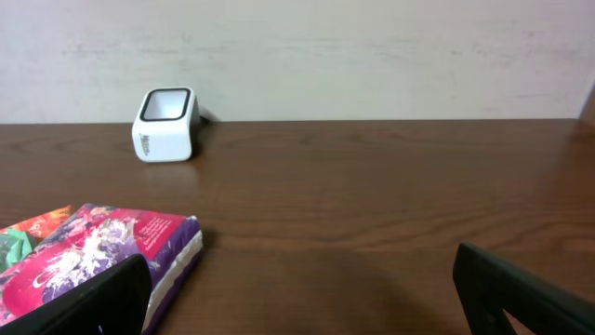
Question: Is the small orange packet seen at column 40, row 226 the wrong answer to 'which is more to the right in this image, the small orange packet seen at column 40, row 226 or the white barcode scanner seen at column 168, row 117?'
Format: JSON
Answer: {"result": "yes"}

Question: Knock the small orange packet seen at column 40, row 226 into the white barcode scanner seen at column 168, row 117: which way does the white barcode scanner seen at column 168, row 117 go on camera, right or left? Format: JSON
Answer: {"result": "right"}

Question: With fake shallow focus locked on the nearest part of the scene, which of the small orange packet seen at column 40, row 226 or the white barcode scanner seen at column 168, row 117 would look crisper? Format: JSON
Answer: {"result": "the small orange packet"}

